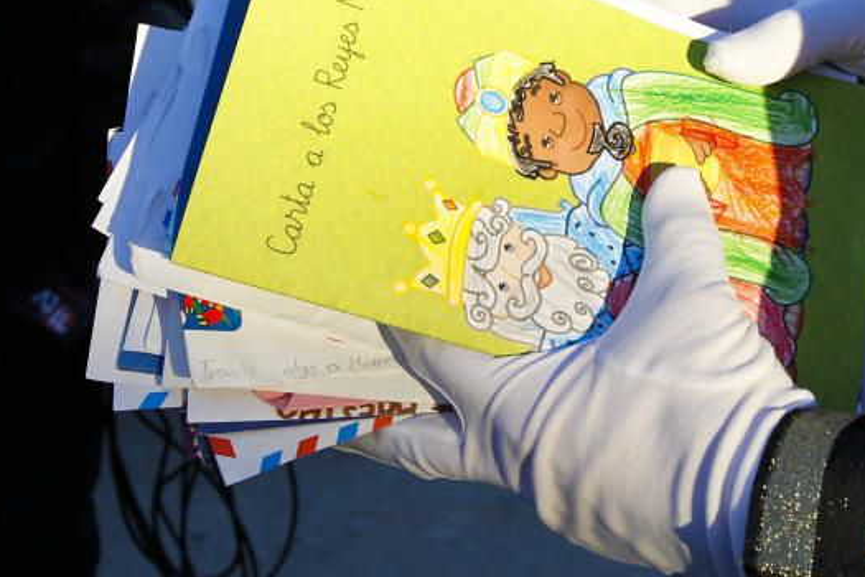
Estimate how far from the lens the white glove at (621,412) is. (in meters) About 0.804 meters from the camera.
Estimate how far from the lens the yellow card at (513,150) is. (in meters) About 0.856 meters from the camera.
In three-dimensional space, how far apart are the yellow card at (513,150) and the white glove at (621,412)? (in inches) 4.0 inches
